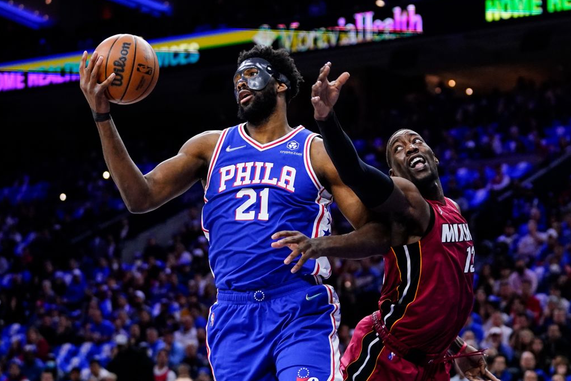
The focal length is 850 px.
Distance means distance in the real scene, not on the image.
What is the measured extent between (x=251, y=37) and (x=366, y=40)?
289 centimetres

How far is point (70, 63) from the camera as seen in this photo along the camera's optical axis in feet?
69.4

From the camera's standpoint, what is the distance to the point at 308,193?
3.96m

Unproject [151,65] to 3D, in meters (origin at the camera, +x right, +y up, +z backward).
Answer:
(-0.67, 0.62, -4.24)

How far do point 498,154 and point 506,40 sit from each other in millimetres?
4277

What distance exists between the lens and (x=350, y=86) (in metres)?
22.1

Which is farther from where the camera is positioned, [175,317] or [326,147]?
[175,317]

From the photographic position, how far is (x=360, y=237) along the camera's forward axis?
12.8ft

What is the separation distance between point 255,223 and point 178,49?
17.0 meters

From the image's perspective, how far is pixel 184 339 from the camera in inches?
491

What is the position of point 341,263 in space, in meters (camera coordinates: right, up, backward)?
(0.90, -1.17, -13.61)

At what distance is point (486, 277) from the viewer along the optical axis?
11.6m

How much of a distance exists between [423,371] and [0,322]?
1333 cm

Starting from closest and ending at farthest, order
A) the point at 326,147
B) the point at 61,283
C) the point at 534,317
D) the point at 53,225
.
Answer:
1. the point at 326,147
2. the point at 534,317
3. the point at 61,283
4. the point at 53,225

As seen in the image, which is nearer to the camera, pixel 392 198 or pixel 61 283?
pixel 392 198

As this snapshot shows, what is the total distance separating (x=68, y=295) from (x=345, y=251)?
13.7m

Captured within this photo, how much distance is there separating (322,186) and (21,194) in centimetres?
2035

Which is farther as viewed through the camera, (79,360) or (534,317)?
(79,360)

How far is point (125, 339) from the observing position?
13.2 meters

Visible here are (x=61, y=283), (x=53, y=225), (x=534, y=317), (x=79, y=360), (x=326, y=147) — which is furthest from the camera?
(x=53, y=225)

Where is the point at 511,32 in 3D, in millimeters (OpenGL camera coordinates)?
(5024, 3508, -18987)

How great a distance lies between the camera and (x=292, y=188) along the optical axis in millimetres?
3936

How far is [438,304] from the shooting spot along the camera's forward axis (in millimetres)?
4354
